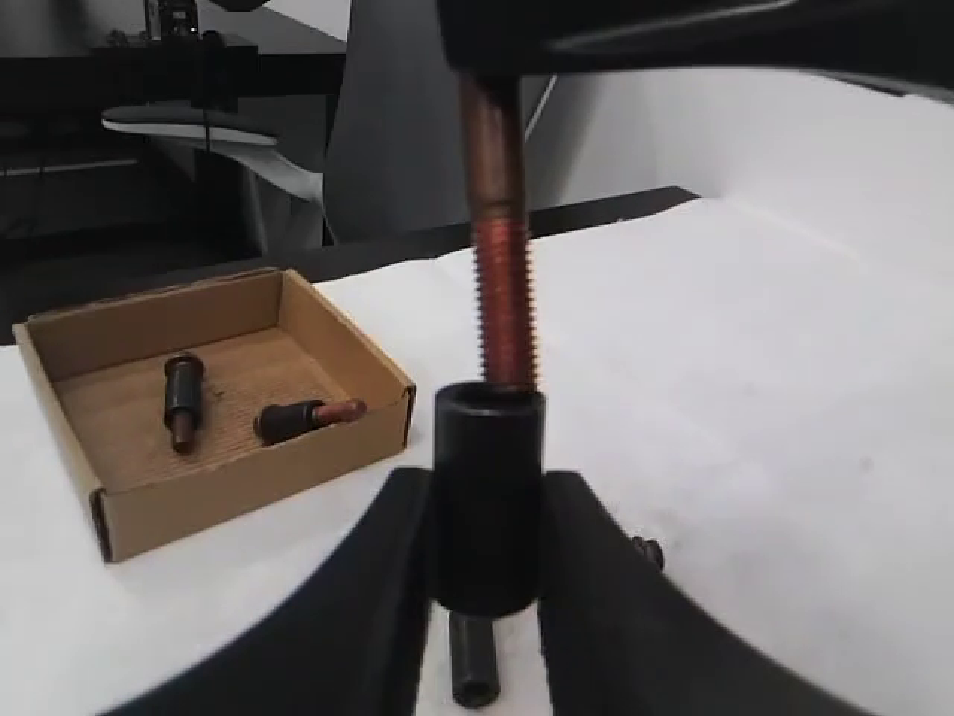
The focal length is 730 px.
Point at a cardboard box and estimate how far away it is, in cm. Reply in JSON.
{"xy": [225, 494], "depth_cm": 33.3}
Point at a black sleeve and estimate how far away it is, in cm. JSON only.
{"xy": [485, 484], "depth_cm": 11.3}
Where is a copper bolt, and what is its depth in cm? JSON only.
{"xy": [500, 285], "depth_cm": 11.8}
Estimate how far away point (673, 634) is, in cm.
7.2
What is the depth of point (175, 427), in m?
0.377
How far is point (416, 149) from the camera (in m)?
1.029
